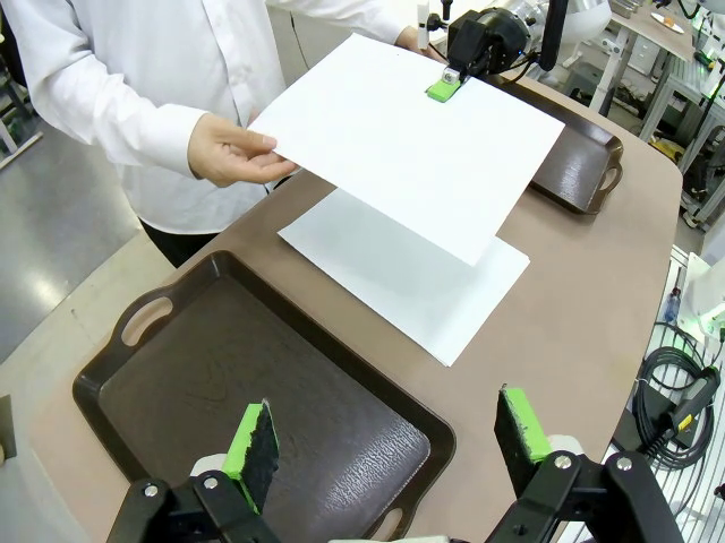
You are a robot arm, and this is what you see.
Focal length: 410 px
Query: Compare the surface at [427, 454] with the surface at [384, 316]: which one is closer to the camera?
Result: The surface at [427, 454].
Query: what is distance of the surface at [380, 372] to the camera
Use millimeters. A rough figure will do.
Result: About 445 millimeters.
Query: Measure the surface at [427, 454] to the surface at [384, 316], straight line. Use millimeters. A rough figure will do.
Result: About 178 millimeters.
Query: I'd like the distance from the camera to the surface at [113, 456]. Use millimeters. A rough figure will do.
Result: About 369 millimeters.
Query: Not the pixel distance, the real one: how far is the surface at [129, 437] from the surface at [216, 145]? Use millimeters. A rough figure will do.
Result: About 350 millimeters.
